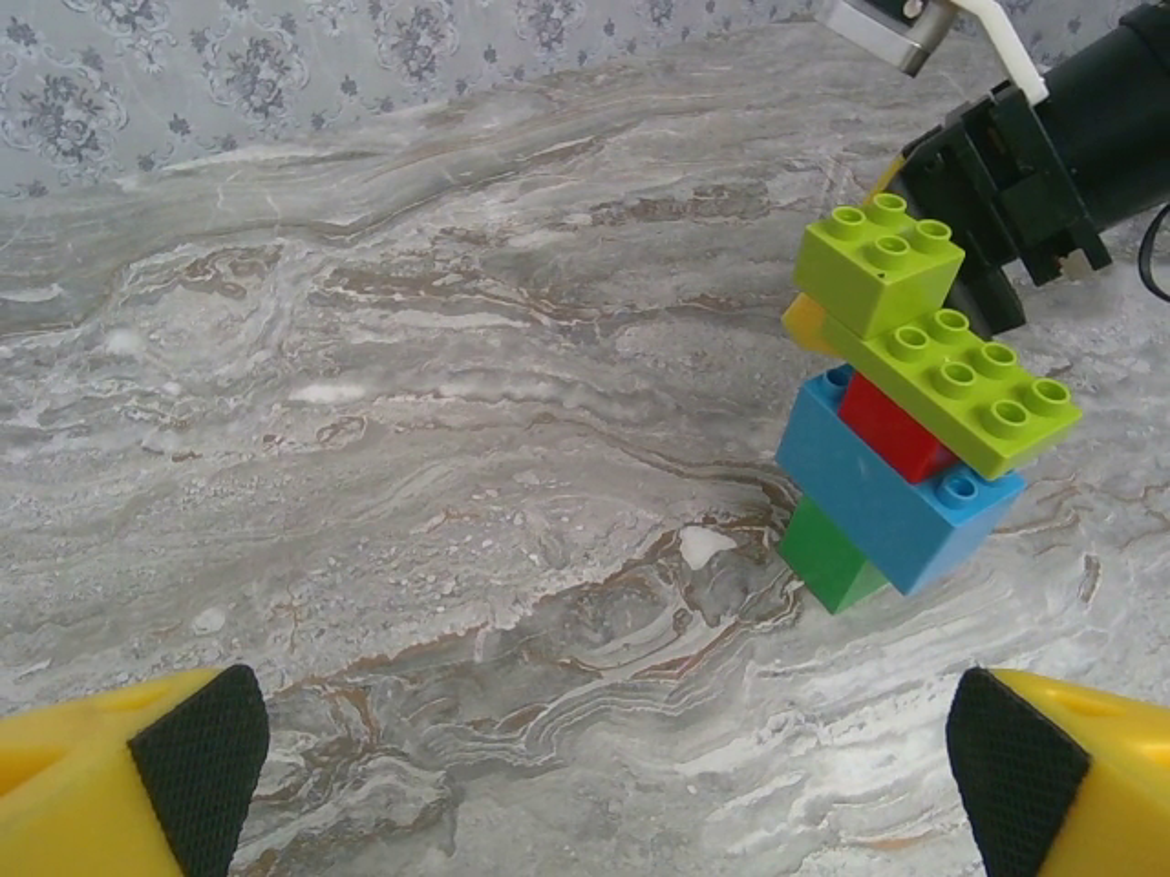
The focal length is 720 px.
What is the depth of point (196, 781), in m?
0.079
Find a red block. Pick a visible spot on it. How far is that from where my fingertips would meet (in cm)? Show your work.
Where the fingertips would meet: at (604, 709), depth ≈ 9.3 cm
Red block: at (905, 421), depth ≈ 19.4 cm
Forward = object depth - fingertip depth = 19.4 - 9.3 = 10.1 cm
Right of the fingertips ≈ 8.4 cm
Down from the fingertips ≈ -4.0 cm
Total distance = √(forward² + right² + down²) = √(10.1² + 8.4² + (-4.0)²) = 13.7 cm
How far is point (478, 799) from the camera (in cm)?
21.4
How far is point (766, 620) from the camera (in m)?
0.256
